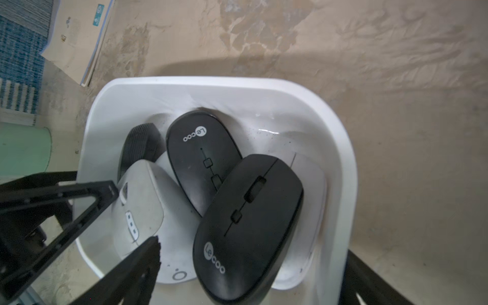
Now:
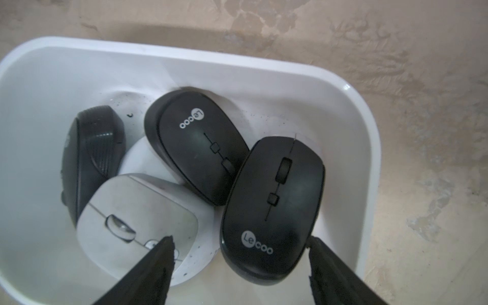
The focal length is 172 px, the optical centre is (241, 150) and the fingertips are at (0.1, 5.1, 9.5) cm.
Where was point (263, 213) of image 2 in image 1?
[224, 228]
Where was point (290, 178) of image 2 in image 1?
[259, 197]
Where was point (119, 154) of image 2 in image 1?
[151, 159]
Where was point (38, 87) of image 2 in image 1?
[112, 112]
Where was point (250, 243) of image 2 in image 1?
[208, 255]
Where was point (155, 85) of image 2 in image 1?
[180, 106]
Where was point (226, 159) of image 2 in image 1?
[217, 176]
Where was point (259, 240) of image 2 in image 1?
[215, 255]
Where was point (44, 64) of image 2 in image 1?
[116, 96]
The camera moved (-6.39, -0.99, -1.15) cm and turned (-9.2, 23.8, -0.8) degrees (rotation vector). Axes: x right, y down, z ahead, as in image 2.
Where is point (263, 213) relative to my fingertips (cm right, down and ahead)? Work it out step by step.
Match in image 1: (224, 228)
Lens distortion: small
Corrected for the turn = (224, 228) rotated by (9.2, -23.8, 0.8) degrees = (146, 204)
Shift in x = 146 - 263 = -117 px
Pixels from centre = 146 - 241 = -95 px
Depth = (focal length × move right - pixels from centre × move ahead) / shift = (172 × (-6.39) - (-95) × (-1.15)) / (-117) = (-1099.08 - 109.25) / (-117) = -1208.33 / (-117) = 10.3 cm
Right of the camera ≈ 1.3 cm
Down from the camera ≈ 3.5 cm
Offset = (right, down, depth) - fingertips = (1.3, 3.5, 10.3) - (0.1, 5.1, 9.5) = (1.2, -1.6, 0.8) cm
Would closing now pinch that exact spot? maybe
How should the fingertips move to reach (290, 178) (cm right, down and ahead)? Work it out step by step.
Match in image 1: (259, 197)
Lens distortion: small
Corrected for the turn = (259, 197) rotated by (9.2, -23.8, 0.8) degrees = (186, 169)
Shift in x = 186 - 290 = -104 px
Pixels from centre = 186 - 241 = -55 px
Depth = (focal length × move right - pixels from centre × move ahead) / shift = (172 × (-6.39) - (-55) × (-1.15)) / (-104) = (-1099.08 - 63.25) / (-104) = -1162.33 / (-104) = 11.2 cm
Right of the camera = (x - centre x) × depth / focal length = (290 - 241) × 11.2 / 172 = 3.2 cm
Down from the camera = (y - centre y) × depth / focal length = (178 - 150) × 11.2 / 172 = 1.8 cm
Offset = (right, down, depth) - fingertips = (3.2, 1.8, 11.2) - (0.1, 5.1, 9.5) = (3.1, -3.3, 1.7) cm
Would closing now pinch that exact spot? no
